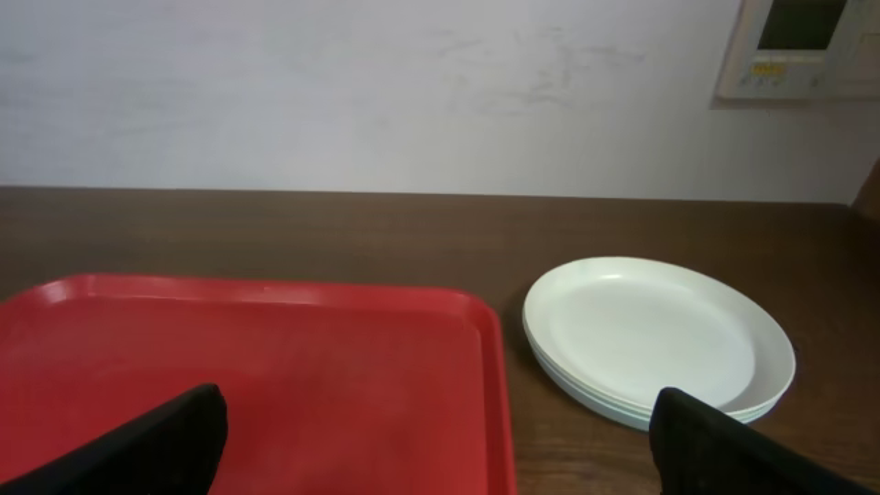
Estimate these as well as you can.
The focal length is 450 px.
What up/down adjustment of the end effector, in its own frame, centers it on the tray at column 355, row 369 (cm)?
14.9 centimeters down
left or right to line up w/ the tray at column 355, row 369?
left
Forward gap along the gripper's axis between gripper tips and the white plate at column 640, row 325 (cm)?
24.3 centimeters
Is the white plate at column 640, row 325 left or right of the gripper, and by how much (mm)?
170 millimeters right
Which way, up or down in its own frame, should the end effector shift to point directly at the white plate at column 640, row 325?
down
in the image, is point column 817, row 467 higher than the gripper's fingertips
no
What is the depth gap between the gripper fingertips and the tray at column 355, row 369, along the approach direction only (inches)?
7.5 inches
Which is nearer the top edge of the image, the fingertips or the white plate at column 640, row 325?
the white plate at column 640, row 325
